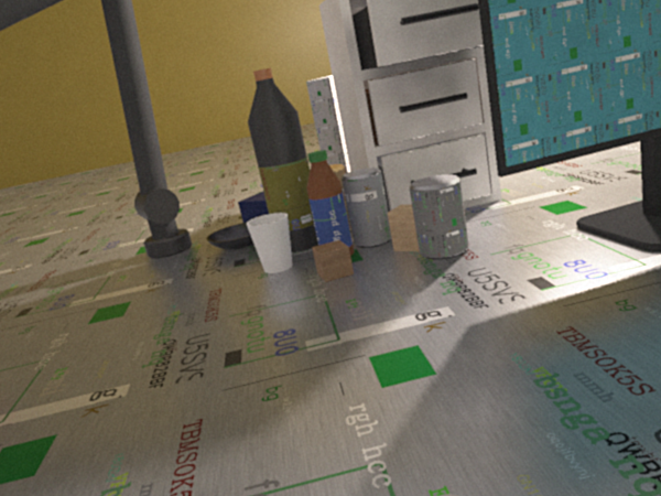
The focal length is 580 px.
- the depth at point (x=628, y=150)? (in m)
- About 1.25 m.
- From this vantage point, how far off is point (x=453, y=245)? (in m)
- About 0.83 m.
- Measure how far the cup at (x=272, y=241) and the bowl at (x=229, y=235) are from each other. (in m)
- About 0.29 m.
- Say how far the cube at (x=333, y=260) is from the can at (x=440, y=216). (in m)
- About 0.16 m.
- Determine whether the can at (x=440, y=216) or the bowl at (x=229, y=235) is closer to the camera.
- The can.
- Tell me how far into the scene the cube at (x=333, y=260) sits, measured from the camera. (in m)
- About 0.84 m.
